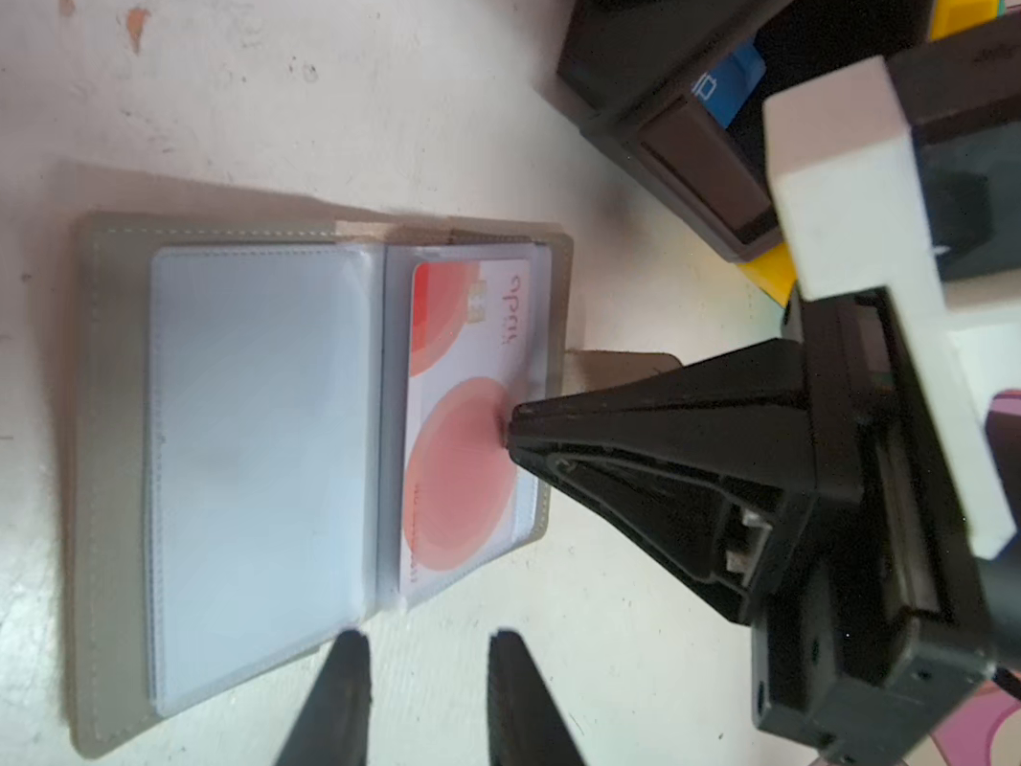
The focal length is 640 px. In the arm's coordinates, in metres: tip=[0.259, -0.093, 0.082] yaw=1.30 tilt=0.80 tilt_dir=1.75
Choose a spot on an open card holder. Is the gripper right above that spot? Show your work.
Open card holder: pixel (100, 489)
Spot straight below the gripper: (208, 514)
Error right in the picture ≈ -0.021 m
Error up in the picture ≈ 0.011 m
Picture right, in the arm's axes = (cos(yaw), sin(yaw)) = (cos(1.30), sin(1.30)) = (0.267, 0.964)
Picture up, in the arm's axes = (-sin(yaw), cos(yaw)) = (-0.964, 0.267)
Move = error right × picture right + error up × picture up = -0.021 × (0.267, 0.964) + 0.011 × (-0.964, 0.267) = (-0.016, -0.017) m
New position = tip + move = (0.259, -0.093) + (-0.016, -0.017) = (0.243, -0.110) m
Length of the move = √((-0.016)² + (-0.017)²) = 0.023 m
Lined up (within 0.02 m)? 0.023 ≥ 0.02, so no
